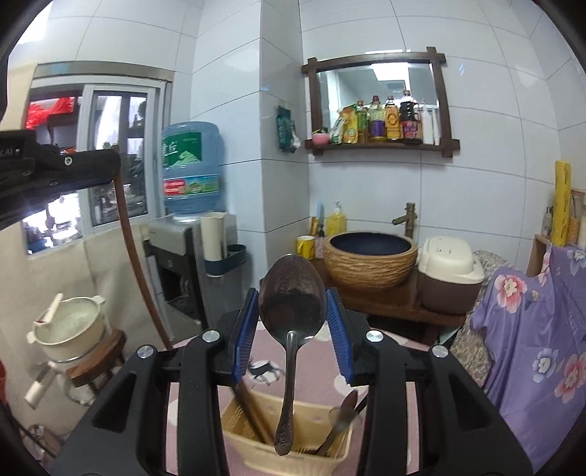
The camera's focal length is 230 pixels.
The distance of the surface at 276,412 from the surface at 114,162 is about 0.307m.
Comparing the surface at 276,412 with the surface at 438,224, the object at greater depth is the surface at 438,224.
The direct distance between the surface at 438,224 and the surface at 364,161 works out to 0.481m.
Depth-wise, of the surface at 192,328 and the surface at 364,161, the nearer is the surface at 192,328.
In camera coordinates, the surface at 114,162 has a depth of 0.098m.
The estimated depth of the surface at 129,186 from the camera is 0.884m.
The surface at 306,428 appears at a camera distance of 0.213m.
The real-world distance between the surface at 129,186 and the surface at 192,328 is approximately 0.755m.
